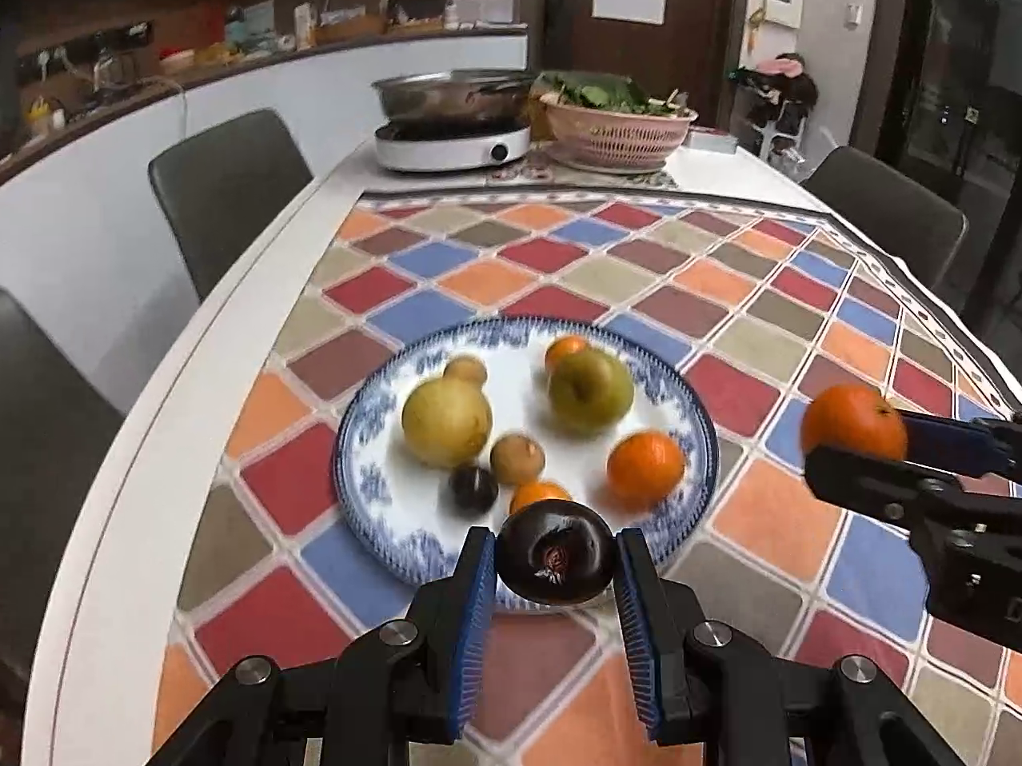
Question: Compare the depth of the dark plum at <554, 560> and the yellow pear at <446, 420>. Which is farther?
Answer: The yellow pear.

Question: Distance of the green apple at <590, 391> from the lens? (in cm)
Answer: 26.4 centimeters.

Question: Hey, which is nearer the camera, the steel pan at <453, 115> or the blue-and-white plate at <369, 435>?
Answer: The blue-and-white plate.

